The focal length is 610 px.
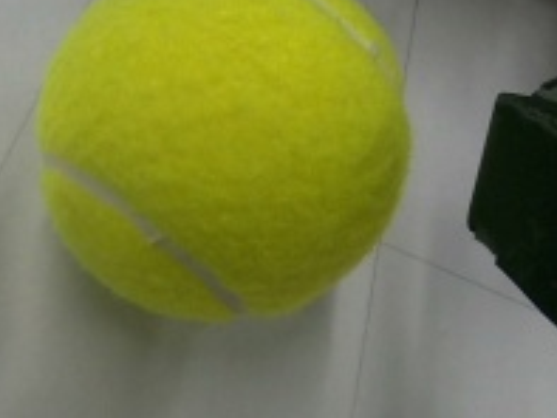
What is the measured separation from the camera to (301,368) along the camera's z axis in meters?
0.14

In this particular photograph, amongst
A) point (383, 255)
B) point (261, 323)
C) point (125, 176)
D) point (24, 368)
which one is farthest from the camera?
point (383, 255)

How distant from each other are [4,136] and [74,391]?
5.7 cm

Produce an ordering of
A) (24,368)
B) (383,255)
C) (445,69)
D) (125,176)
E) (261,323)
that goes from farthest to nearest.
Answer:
(445,69) > (383,255) > (261,323) > (24,368) > (125,176)

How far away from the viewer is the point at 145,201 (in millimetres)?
83

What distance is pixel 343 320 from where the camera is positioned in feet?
0.49

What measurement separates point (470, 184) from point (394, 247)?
0.118ft

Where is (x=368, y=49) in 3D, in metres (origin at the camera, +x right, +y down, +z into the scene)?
(0.011, -0.021, 0.081)

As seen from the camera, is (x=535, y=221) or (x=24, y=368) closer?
(x=535, y=221)

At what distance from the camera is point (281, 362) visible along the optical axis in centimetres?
13.7

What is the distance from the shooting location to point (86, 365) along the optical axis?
0.12 meters

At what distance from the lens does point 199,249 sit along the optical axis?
0.281 ft

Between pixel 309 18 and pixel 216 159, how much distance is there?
0.03m

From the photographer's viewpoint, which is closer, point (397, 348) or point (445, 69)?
point (397, 348)

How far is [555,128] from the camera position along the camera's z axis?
85 millimetres

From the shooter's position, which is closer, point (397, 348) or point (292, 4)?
point (292, 4)

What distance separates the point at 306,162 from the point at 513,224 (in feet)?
0.10

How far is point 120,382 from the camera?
0.12 metres

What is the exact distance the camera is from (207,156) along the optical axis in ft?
0.26

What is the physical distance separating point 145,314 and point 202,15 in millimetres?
68

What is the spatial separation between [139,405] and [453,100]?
5.19 inches

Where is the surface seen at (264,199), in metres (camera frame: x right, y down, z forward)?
(-0.002, -0.001, 0.083)

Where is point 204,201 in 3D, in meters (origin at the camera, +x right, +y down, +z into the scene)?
(-0.010, -0.001, 0.081)
